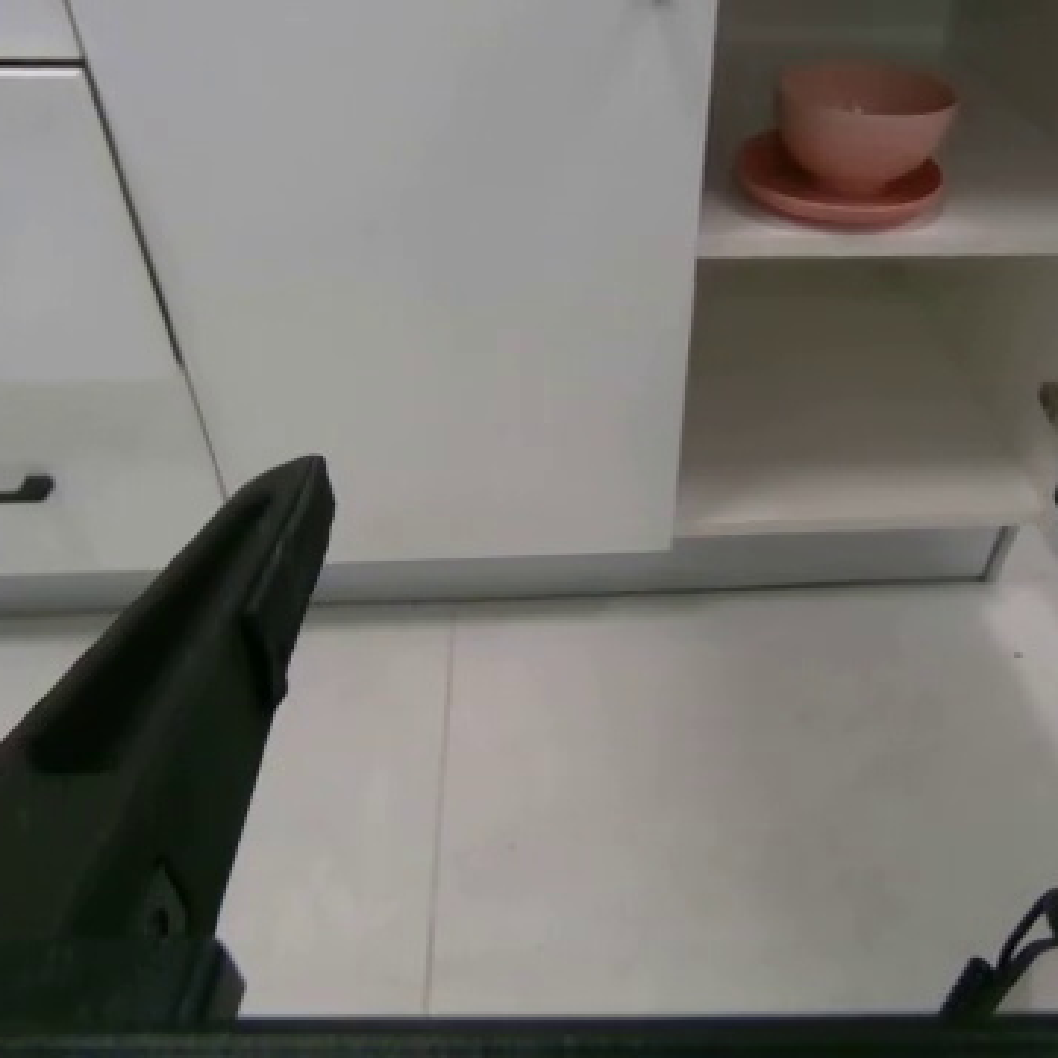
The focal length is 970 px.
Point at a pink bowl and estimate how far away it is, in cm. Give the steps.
Position in the image: (850, 133)
Opposite edges: (780, 127), (947, 127)
Apparent size = 947 - 780 = 167 px
Physical size ≈ 12.7 cm
Depth = focal length · physical size / apparent size = 970 · 12.7 / 167 = 73.8 cm
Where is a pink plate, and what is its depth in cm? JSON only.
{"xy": [771, 177], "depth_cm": 77.0}
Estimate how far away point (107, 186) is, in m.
0.629
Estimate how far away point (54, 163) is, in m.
0.615
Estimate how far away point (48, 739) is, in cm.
8.1
